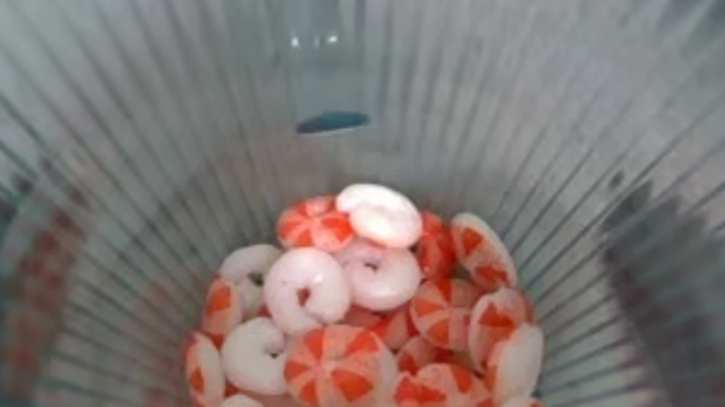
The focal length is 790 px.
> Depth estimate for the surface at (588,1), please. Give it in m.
0.115
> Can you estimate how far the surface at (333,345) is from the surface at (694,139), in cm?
6.4
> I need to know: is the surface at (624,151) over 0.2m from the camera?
No.
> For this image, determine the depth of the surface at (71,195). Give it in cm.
10.6
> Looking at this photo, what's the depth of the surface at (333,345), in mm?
134
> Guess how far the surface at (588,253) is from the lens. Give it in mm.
128
